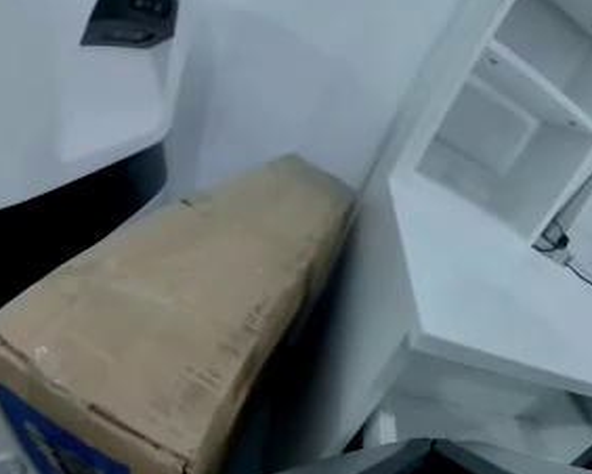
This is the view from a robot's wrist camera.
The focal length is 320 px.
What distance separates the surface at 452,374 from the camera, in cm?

32.2 cm from the camera.

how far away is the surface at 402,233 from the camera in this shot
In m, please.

The surface at 402,233 sits about 0.286 m away.

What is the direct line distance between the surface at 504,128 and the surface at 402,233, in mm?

~524 mm

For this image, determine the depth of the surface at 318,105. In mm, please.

About 689 mm from the camera.

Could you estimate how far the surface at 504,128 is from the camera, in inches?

Its depth is about 23.2 in.

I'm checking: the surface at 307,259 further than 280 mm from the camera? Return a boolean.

True

